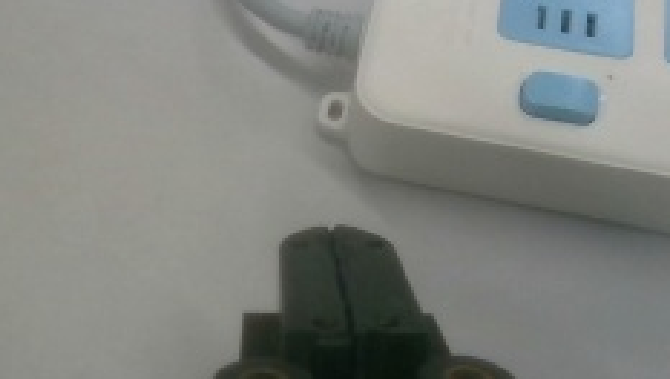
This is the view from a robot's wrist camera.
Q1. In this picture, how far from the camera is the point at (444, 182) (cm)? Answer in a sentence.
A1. In this image, the depth of the point at (444, 182) is roughly 17.4 cm.

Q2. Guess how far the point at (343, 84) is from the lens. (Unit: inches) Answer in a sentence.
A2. The point at (343, 84) sits 7.7 in from the camera.

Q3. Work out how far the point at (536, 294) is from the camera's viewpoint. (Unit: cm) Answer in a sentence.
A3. In camera coordinates, the point at (536, 294) has a depth of 16.9 cm.

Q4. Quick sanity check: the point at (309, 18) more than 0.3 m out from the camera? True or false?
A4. false

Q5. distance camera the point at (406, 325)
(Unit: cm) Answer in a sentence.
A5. The range from the camera to the point at (406, 325) is 8.3 cm.

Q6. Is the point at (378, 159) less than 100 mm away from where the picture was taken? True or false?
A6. false

